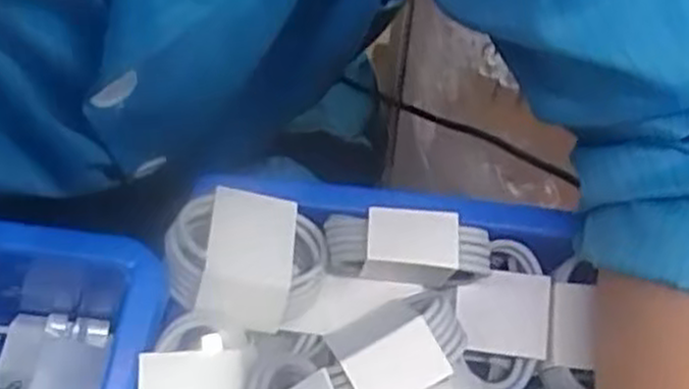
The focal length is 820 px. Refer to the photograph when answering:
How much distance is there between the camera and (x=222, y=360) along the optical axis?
0.303m

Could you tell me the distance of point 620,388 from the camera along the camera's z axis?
0.288m

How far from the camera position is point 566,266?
1.136 ft

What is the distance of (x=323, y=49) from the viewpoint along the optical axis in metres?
0.363

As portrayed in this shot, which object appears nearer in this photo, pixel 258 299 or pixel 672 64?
pixel 672 64

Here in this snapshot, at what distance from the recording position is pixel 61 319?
14.50 inches

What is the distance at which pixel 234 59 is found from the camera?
0.333 metres

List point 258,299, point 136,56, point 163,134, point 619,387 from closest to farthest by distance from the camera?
point 136,56
point 619,387
point 258,299
point 163,134

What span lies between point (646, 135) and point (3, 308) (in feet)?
0.944

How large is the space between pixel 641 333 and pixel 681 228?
0.039m

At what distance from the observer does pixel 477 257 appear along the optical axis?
1.088 feet

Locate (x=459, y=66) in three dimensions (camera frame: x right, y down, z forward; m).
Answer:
(0.120, -0.134, 0.859)

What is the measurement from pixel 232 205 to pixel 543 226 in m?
0.133

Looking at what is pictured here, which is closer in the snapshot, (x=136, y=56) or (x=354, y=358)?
(x=136, y=56)

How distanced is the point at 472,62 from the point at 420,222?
0.575 m

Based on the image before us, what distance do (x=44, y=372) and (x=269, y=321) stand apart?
9.3 centimetres

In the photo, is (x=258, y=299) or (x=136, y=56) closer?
(x=136, y=56)

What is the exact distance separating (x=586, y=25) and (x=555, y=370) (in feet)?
0.479

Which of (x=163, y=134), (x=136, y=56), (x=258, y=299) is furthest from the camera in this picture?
(x=163, y=134)

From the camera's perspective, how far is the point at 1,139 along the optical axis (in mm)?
327

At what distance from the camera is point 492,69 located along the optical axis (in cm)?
86.3

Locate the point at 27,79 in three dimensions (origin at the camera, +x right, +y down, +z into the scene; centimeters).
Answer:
(-11.2, -4.0, 28.6)

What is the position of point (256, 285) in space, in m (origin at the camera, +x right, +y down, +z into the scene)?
(-0.035, 0.036, 0.321)
